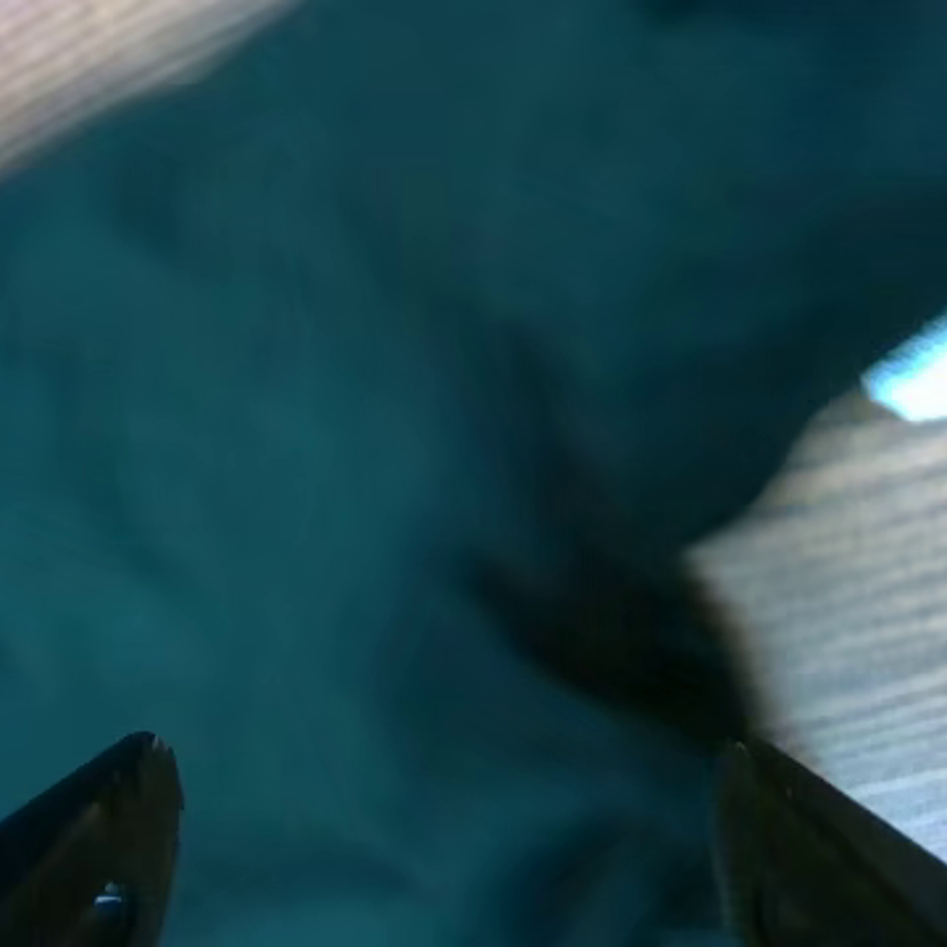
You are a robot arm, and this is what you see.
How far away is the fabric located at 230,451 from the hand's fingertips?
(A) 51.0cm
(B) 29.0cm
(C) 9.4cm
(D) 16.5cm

D

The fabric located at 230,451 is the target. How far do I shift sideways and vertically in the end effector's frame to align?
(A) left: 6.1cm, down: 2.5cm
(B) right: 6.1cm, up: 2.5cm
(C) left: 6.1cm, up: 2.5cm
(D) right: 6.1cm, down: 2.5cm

A

